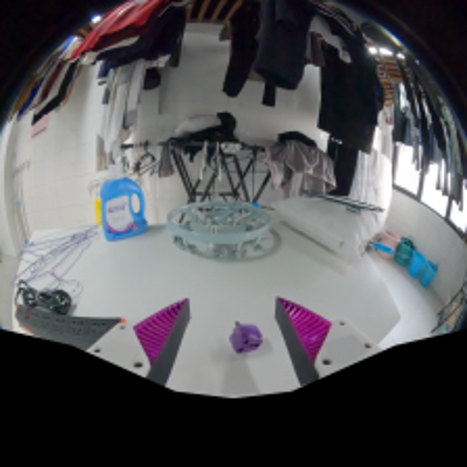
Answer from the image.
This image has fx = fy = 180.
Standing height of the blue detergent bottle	205 mm.
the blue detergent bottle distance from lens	470 mm.
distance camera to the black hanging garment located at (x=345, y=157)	1214 mm.
